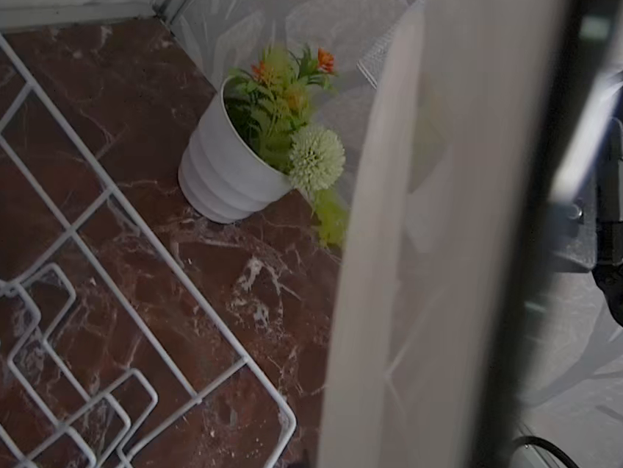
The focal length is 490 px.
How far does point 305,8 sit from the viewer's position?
69.9 centimetres

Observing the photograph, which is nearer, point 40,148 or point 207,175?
point 40,148

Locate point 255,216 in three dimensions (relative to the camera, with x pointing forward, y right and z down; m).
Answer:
(0.634, -0.068, -0.022)

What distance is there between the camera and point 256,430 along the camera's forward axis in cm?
47.8

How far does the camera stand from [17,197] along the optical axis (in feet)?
1.428

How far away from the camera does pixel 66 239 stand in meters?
0.444

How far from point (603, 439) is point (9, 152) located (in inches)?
35.43

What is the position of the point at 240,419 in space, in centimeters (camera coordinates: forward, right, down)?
(47.3, -6.3, 15.8)

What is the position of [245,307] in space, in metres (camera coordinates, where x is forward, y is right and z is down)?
(0.547, -0.068, 0.073)

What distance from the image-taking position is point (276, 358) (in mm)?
540

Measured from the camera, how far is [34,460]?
350 mm

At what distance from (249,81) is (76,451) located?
328mm

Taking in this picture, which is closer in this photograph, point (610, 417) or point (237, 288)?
point (237, 288)

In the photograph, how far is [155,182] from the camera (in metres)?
0.550

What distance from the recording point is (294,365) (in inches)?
21.77

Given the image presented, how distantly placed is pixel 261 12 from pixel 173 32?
0.466 ft

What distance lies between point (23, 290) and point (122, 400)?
0.352 ft

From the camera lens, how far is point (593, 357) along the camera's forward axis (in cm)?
74.2

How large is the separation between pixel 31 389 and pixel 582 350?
0.726 meters

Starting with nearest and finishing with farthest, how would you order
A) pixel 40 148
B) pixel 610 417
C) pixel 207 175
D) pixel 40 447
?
pixel 40 447
pixel 40 148
pixel 207 175
pixel 610 417

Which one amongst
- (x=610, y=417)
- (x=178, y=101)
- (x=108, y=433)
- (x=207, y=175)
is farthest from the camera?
(x=610, y=417)

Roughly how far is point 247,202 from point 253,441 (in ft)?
0.728

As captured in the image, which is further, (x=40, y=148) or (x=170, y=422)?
(x=40, y=148)
